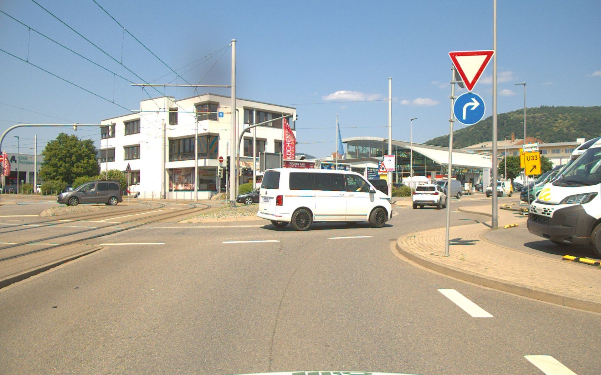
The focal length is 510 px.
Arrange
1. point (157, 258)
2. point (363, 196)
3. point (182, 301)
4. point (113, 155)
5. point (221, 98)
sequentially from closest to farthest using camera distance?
point (182, 301) < point (157, 258) < point (363, 196) < point (221, 98) < point (113, 155)

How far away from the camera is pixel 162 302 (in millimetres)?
6609

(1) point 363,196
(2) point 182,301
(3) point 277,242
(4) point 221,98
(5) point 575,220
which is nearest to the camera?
(2) point 182,301

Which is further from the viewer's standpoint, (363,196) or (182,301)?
(363,196)

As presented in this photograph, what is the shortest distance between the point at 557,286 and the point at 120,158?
74.1m

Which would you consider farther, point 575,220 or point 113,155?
point 113,155

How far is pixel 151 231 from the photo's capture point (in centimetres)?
1700

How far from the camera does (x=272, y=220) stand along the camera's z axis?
16.0 metres

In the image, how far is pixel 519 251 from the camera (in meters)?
10.2

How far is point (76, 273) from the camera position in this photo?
28.4ft

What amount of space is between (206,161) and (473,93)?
157ft

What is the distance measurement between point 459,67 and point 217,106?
165ft

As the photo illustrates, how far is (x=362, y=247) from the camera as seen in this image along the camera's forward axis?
1218cm

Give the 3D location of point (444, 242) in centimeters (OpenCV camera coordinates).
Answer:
(335, 133, 1213)

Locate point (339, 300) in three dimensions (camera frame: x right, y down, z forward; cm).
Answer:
(46, 147, 674)

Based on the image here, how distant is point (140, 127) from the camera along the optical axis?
2547 inches

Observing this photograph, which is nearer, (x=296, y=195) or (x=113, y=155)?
(x=296, y=195)

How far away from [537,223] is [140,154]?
60.3 meters

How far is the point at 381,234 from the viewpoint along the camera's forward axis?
15609mm

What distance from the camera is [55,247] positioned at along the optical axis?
12.1 metres

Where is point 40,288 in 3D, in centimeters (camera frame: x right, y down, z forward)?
(-390, 147, 743)

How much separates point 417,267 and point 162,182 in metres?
55.2

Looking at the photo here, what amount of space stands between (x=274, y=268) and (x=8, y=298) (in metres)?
4.22
